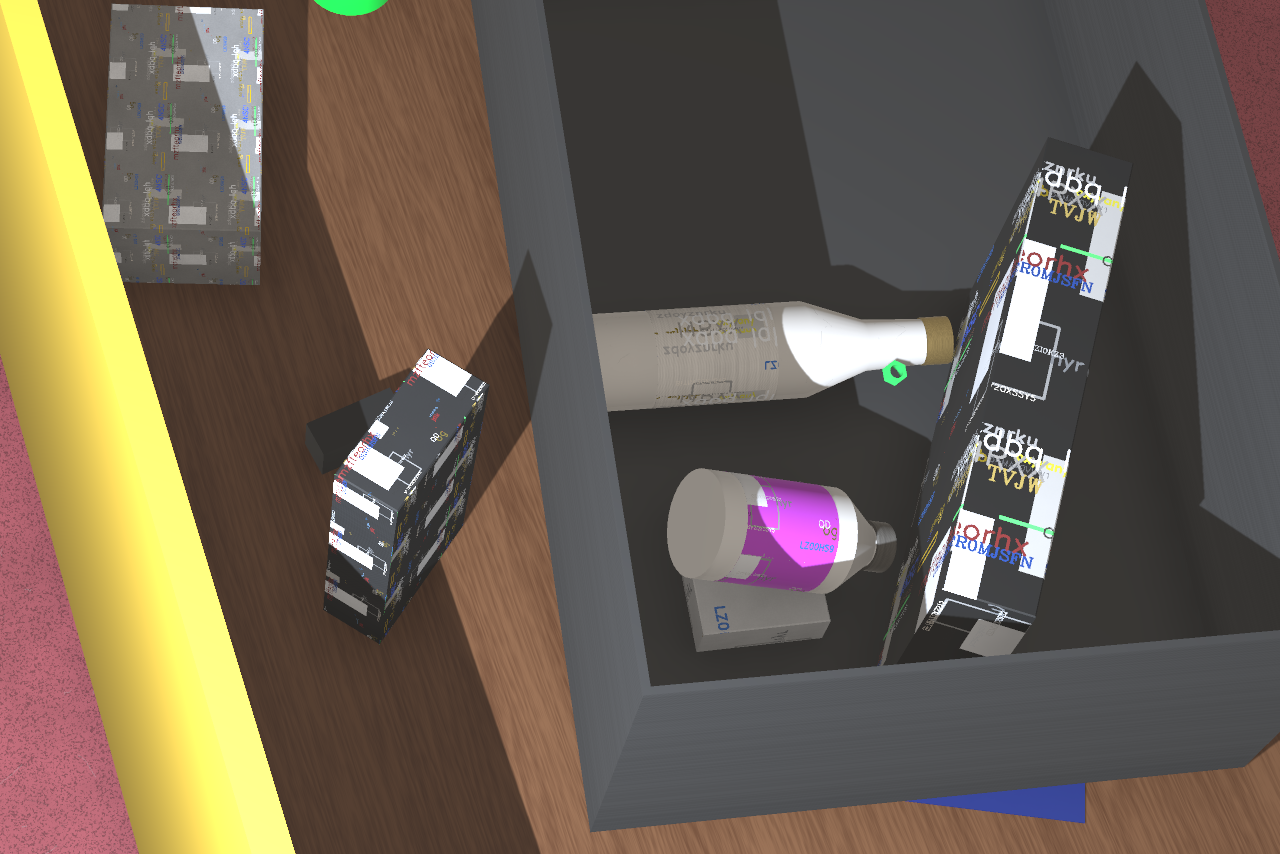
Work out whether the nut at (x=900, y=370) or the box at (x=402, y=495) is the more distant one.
nut
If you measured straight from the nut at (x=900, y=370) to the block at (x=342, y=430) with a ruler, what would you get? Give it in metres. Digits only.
0.35
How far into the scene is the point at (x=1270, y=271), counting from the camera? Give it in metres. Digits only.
1.50
